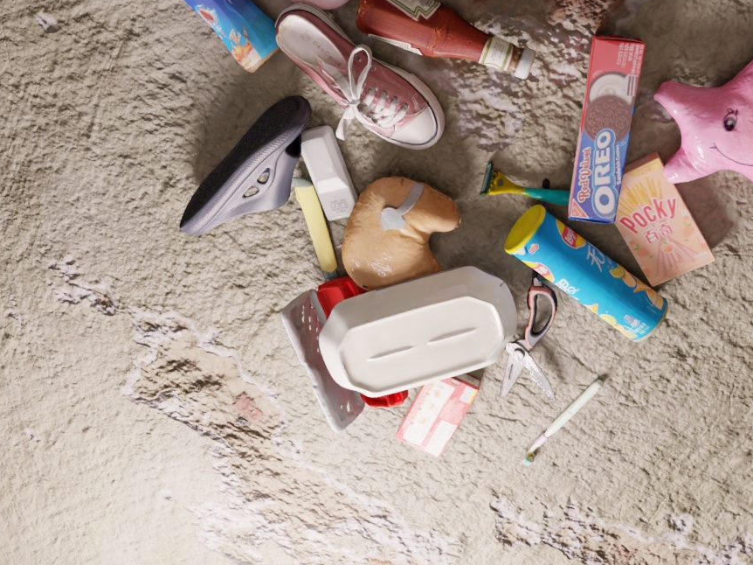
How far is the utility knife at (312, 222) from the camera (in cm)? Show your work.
Opposite edges: (299, 177), (334, 278)
True size across the line of sight: about 14.6 cm
Size in the image = sqrt((334 - 299)^2 + (278 - 177)^2) = 107 px
Focal length: about 800 px
Depth = focal length * true size / size in the image = 800 * 14.6 / 107 = 109.2 cm
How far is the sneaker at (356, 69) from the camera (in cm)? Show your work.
Opposite edges: (275, 23), (439, 139)
True size across the line of sight: about 23.4 cm
Size in the image = sqrt((439 - 275)^2 + (139 - 23)^2) = 201 px
Depth = focal length * true size / size in the image = 800 * 23.4 / 201 = 93.1 cm
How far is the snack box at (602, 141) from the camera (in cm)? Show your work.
Opposite edges: (621, 37), (592, 222)
True size across the line of sight: about 21.3 cm
Size in the image = sqrt((621 - 592)^2 + (222 - 37)^2) = 187 px
Depth = focal length * true size / size in the image = 800 * 21.3 / 187 = 91.1 cm
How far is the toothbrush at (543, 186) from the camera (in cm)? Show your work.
Opposite edges: (550, 181), (533, 284)
True size across the line of sight: about 13.6 cm
Size in the image = sqrt((550 - 533)^2 + (284 - 181)^2) = 104 px
Depth = focal length * true size / size in the image = 800 * 13.6 / 104 = 104.6 cm
